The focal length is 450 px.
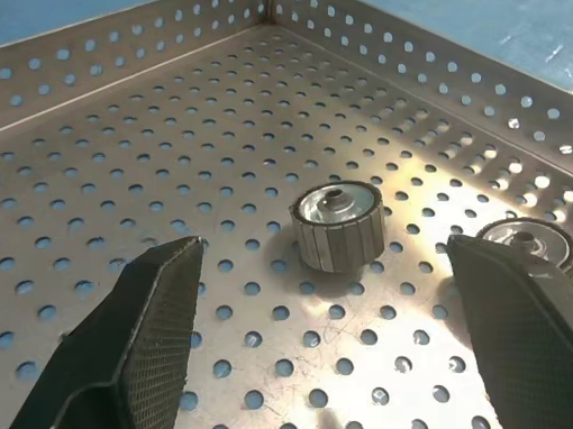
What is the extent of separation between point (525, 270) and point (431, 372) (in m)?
0.094

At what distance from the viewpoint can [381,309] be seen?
0.175 m

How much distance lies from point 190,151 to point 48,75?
0.291 feet

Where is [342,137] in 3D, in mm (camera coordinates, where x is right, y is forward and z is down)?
(31, 247, -43)

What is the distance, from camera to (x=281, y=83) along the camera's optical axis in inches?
10.97

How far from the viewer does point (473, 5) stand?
15.51 inches

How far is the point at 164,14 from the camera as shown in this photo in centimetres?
26.7

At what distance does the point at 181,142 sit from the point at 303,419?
0.489ft

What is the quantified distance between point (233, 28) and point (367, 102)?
11.5cm

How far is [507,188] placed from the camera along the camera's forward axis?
228mm

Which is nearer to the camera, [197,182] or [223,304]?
[223,304]

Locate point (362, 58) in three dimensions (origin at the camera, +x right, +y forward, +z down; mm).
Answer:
(50, 290, -102)

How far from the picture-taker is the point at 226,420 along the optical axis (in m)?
0.140

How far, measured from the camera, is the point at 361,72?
290 mm

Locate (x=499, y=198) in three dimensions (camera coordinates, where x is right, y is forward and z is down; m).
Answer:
(0.106, 0.222, -0.008)

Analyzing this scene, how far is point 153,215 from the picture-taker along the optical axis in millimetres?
196

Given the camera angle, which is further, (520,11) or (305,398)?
(520,11)

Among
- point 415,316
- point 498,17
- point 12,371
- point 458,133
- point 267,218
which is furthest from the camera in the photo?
point 498,17

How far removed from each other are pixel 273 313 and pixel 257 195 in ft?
0.203

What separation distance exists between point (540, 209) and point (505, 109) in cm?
6.3

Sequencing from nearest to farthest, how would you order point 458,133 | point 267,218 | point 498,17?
1. point 267,218
2. point 458,133
3. point 498,17

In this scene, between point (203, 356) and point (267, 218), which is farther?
point (267, 218)

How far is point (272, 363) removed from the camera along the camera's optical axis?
6.09 inches
